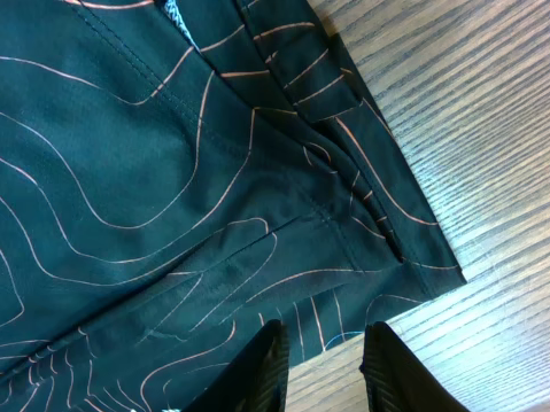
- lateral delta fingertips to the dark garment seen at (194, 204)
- From here, 5.3 cm left.
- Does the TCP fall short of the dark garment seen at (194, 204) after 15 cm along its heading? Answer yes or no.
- no
